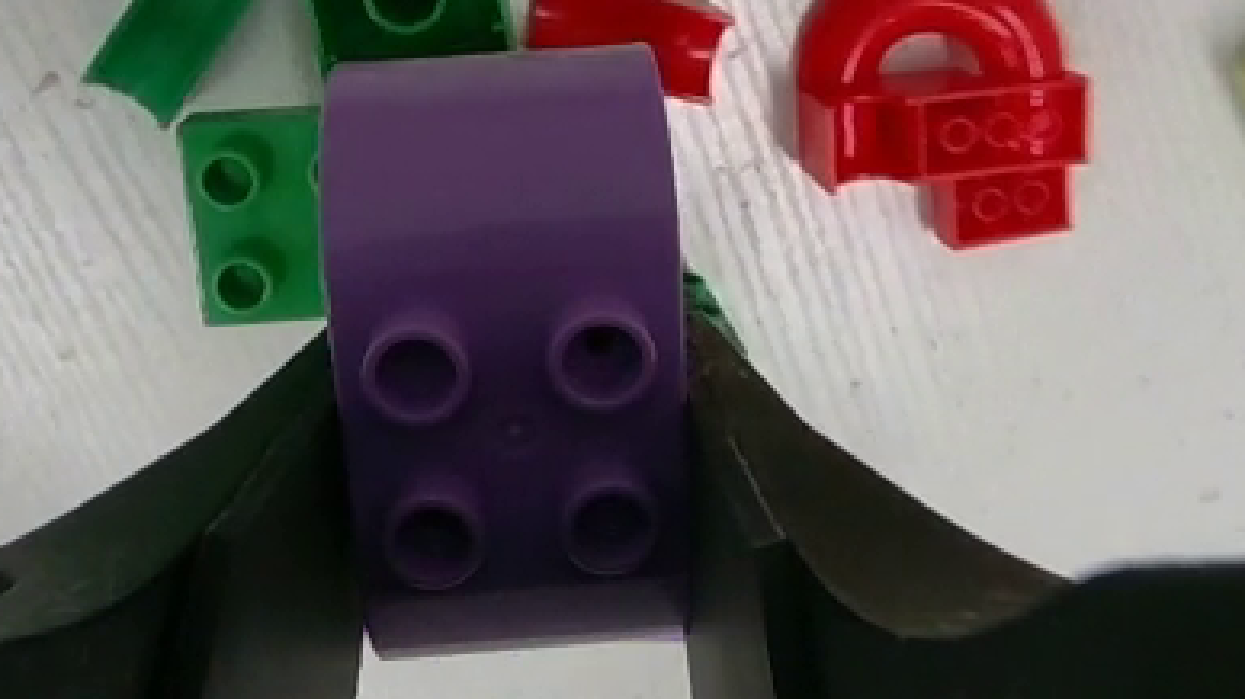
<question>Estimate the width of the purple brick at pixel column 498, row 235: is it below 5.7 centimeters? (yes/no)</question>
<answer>Yes.</answer>
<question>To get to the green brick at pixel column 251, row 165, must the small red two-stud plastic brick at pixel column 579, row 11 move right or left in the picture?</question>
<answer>Left.</answer>
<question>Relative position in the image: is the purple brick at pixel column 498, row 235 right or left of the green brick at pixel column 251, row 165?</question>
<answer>Right.</answer>
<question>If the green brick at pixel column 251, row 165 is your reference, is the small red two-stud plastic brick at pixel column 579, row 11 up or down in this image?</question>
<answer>Up.</answer>
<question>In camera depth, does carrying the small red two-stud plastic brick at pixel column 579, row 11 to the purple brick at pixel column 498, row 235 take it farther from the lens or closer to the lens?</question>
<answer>Closer.</answer>
